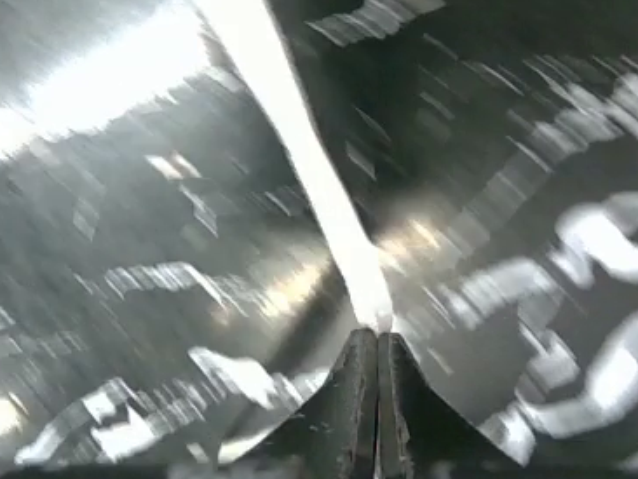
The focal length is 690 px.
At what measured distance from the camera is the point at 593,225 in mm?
173

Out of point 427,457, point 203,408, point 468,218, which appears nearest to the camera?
point 427,457

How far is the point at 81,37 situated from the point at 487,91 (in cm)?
9.0

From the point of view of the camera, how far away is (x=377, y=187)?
0.167 meters

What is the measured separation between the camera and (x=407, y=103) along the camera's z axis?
158 mm

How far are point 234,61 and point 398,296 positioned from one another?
72 millimetres

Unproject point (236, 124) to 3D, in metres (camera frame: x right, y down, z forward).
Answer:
(-0.019, -0.026, 0.160)

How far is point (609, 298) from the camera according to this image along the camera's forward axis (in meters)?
0.183

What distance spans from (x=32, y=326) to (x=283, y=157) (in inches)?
3.10

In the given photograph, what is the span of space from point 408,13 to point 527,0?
0.027 meters

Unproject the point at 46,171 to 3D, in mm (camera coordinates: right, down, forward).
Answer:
(-62, -16, 163)

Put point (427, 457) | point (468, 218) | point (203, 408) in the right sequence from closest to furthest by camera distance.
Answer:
1. point (427, 457)
2. point (468, 218)
3. point (203, 408)

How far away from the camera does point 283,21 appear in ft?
0.492

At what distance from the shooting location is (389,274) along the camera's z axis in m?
0.177

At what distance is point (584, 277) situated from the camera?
0.180 metres

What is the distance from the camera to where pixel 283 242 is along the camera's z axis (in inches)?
6.80

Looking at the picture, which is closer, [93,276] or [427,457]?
[427,457]

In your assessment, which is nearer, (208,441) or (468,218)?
(468,218)

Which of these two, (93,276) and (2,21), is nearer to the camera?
(2,21)

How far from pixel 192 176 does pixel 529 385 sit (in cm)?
11.2

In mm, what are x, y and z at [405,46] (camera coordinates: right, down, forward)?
(19, -43, 153)

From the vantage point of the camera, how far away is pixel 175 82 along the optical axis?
0.509ft

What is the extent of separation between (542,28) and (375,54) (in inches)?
1.52
